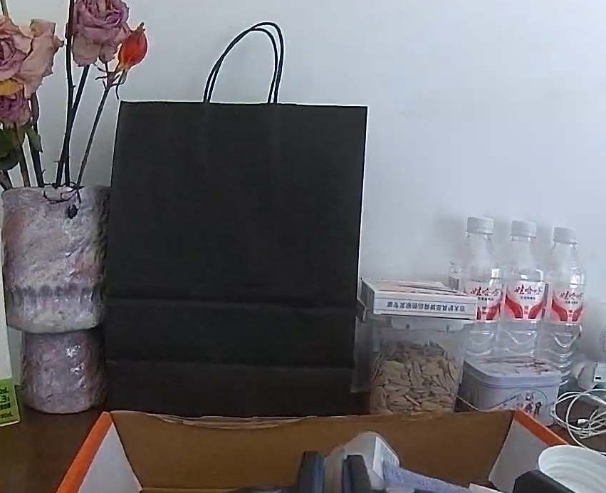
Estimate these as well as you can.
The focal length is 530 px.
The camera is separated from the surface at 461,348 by 53.6 cm.
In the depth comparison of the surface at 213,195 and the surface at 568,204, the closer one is the surface at 213,195.
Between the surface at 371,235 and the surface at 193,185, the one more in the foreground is the surface at 193,185.
